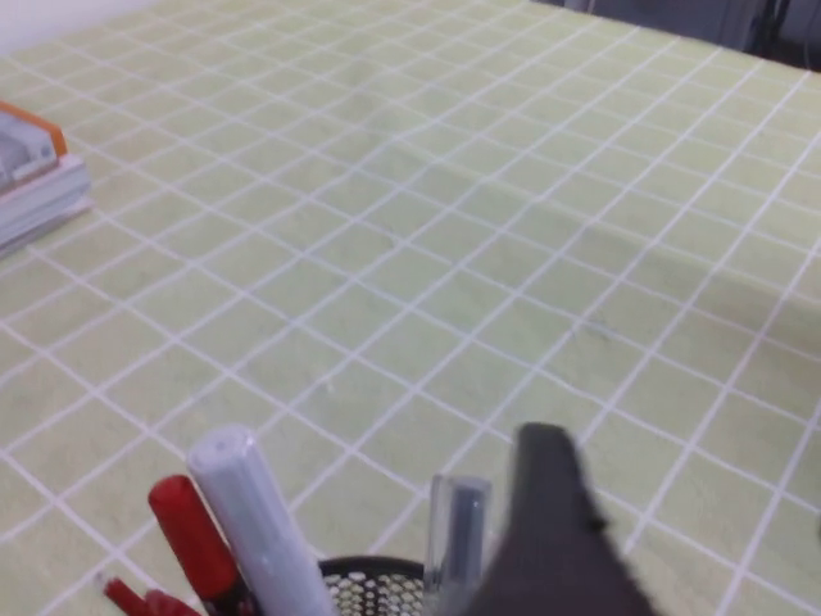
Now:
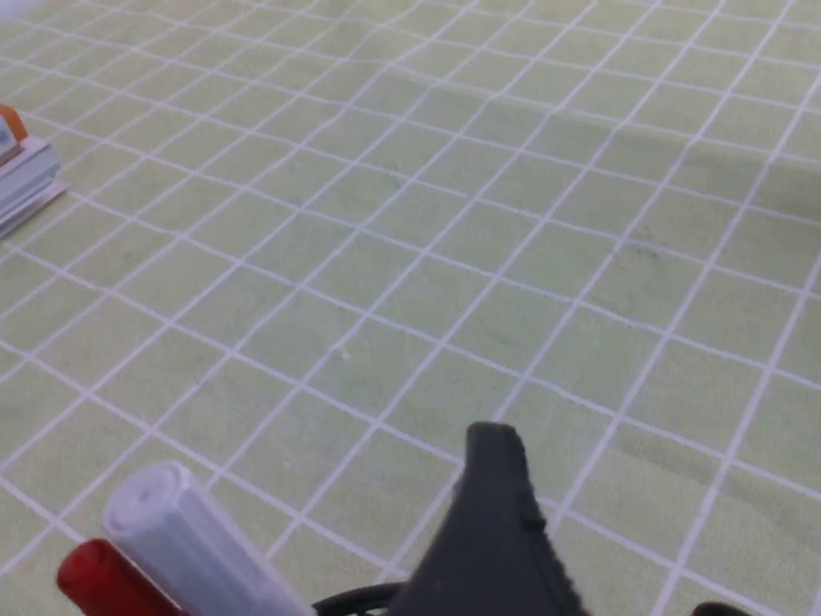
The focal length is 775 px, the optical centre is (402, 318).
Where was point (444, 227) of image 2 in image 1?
[428, 288]
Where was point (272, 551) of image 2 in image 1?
hidden
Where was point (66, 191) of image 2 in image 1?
[90, 208]
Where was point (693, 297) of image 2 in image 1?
[634, 378]
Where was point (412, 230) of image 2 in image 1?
[400, 287]
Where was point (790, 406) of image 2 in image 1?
[703, 480]
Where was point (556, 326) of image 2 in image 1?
[515, 387]
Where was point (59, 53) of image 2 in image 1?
[93, 79]
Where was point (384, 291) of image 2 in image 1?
[369, 337]
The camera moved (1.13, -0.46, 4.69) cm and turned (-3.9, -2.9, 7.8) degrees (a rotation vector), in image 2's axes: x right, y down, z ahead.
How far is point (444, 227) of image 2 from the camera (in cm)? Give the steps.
In image 1: (428, 288)
Lens distortion: small
Corrected for the turn = (428, 288) rotated by (3.9, 2.9, -7.8) degrees = (460, 229)
Shift in x = 460 - 444 = 16 px
Pixels from centre = 460 - 402 = 58 px
Depth = (focal length * move right - pixels from centre * move ahead) / shift = (775 * 1.13 - 58 * 4.69) / 16 = (875.75 - 272.02) / 16 = 603.73 / 16 = 37.7 cm
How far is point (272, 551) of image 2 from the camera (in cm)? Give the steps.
In image 1: hidden, so can't triangulate
Estimated depth ≈ 26.9 cm
